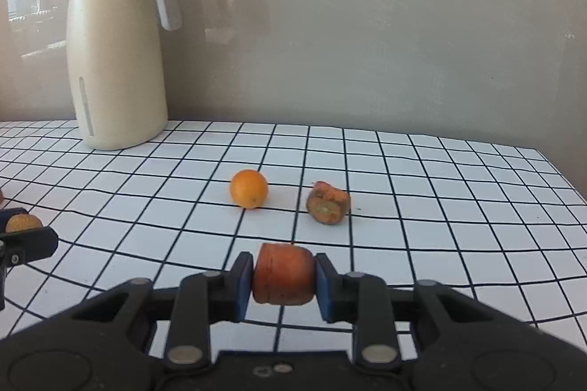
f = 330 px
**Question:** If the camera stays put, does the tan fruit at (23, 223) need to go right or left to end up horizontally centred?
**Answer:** right

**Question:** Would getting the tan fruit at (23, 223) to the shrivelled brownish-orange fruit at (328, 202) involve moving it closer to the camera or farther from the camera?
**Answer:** farther

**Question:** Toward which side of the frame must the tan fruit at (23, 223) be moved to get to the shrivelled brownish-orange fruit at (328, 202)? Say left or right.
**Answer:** right

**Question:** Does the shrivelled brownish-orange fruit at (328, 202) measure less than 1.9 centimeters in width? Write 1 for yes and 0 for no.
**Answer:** 0

